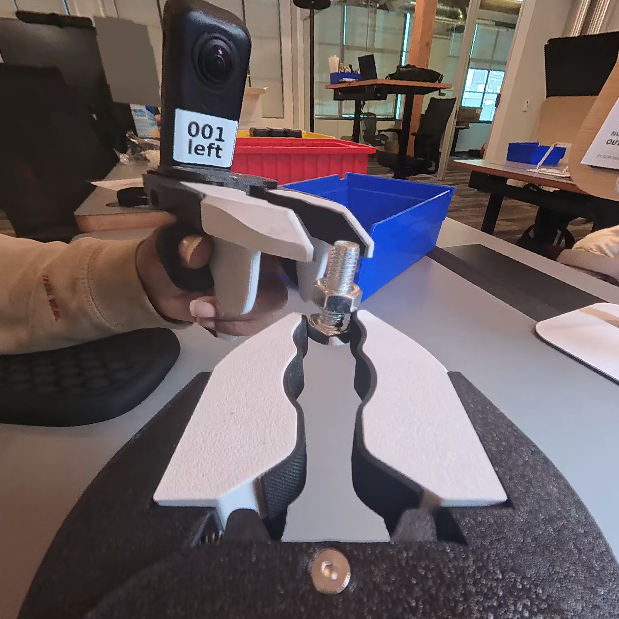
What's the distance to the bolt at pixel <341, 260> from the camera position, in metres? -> Roughly 0.114 m
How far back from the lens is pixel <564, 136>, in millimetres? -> Roughly 1698 mm
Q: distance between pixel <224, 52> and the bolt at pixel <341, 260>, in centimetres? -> Roughly 16.5 cm
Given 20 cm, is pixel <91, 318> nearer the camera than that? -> No
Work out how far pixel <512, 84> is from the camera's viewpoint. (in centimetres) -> Roughly 418.8 cm
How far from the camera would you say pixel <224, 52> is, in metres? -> Roughly 0.204 m
